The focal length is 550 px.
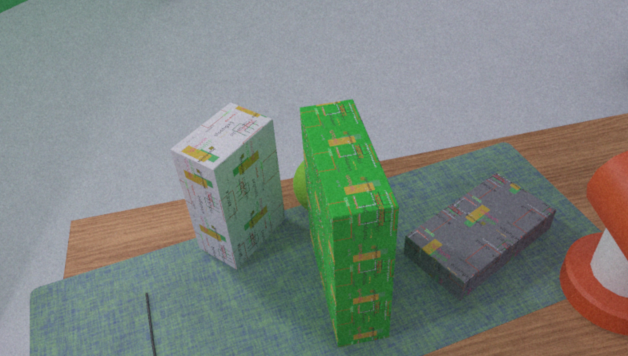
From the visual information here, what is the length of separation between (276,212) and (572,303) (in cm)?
36.3

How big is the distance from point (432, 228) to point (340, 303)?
0.605 ft

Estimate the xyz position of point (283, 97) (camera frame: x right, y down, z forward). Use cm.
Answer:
(-13.9, -37.1, 253.9)

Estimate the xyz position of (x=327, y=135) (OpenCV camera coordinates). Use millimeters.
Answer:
(13, -41, 540)

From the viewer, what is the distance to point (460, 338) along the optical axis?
606mm

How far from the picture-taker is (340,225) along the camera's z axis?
0.470 meters

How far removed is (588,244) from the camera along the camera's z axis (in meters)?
0.647

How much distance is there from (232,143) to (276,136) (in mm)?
1738

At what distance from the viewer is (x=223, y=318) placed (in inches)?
25.12

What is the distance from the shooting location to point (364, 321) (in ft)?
1.899

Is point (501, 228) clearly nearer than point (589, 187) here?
No

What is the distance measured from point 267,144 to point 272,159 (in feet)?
0.087

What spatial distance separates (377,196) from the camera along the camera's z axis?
0.476 meters

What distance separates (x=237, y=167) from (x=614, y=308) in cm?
42.5

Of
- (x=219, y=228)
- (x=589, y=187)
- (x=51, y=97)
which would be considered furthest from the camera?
(x=51, y=97)

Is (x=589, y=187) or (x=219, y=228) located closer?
(x=589, y=187)

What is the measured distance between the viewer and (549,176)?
0.781m

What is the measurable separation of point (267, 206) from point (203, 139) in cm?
13.3

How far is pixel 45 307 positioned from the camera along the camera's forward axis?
0.661 m

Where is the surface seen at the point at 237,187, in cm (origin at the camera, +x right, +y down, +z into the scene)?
(-8.6, 1.0, 62.1)

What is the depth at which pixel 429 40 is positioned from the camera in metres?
2.839

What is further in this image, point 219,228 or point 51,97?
point 51,97

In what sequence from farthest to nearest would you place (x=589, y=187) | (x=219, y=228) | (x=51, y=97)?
(x=51, y=97)
(x=219, y=228)
(x=589, y=187)
